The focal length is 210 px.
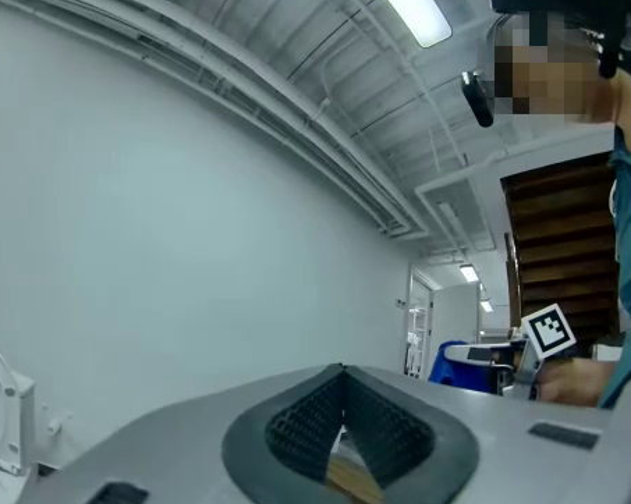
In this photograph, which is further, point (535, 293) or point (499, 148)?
point (535, 293)

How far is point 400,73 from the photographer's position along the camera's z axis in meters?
1.157

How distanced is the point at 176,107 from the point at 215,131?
0.326 m

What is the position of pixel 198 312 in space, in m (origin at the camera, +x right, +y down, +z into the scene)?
(-0.669, 0.335, 1.110)

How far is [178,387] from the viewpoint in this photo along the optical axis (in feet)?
3.086

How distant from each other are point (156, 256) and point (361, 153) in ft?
4.946

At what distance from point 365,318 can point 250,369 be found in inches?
46.31

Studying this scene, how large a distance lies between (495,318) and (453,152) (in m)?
4.868

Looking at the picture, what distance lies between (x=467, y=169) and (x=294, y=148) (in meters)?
1.408

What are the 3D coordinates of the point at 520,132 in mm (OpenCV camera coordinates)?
(1489, -929, 1028)

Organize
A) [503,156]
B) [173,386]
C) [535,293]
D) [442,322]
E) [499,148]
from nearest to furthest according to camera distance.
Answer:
[173,386] → [503,156] → [499,148] → [535,293] → [442,322]

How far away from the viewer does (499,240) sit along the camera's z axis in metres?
2.098

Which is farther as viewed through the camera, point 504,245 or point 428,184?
point 504,245

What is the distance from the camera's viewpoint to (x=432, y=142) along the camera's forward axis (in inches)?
55.00

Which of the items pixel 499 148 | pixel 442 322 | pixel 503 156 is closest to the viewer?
pixel 503 156

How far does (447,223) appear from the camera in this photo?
2166 mm

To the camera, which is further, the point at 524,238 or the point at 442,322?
the point at 442,322

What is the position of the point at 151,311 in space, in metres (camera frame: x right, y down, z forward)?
(-0.874, 0.299, 0.962)

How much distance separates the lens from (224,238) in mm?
1292

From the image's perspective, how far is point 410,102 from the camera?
132.6 cm

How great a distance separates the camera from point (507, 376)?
0.212 meters

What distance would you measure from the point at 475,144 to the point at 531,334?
1984mm

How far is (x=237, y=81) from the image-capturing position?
1121 millimetres
